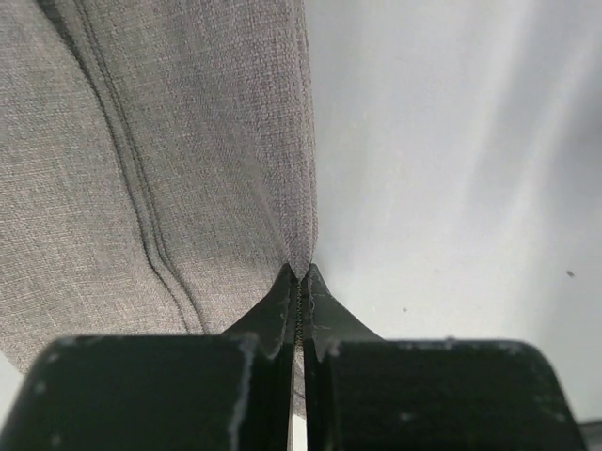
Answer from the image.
the spot at x=399, y=187 compared to the spot at x=337, y=54, nearer ... the spot at x=337, y=54
extra depth of the spot at x=370, y=139 over the spot at x=277, y=127 ... 3.5 cm
range to the napkin at x=141, y=169 ... 13.4 cm
the spot at x=370, y=139 distance from the napkin at x=141, y=169 ... 9.2 cm
the spot at x=23, y=331 range from camera ... 15.0 cm
camera-to-spot at x=578, y=213 distance ... 19.4 cm
the spot at x=410, y=290 depth estimate ... 20.2 cm
